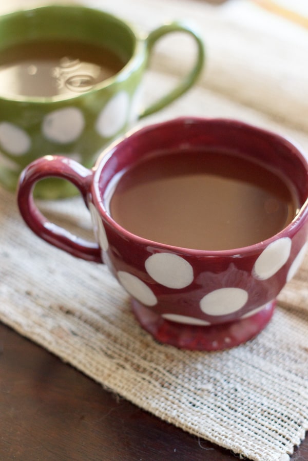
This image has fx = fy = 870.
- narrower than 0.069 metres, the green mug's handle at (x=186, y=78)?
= yes
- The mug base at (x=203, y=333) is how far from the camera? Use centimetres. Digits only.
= 42
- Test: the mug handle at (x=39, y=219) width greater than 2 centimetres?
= yes
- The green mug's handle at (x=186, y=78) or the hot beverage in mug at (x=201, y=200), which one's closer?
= hot beverage in mug
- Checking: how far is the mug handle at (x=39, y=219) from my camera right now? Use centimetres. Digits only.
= 42
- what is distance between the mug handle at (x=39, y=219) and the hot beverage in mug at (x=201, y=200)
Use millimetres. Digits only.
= 79
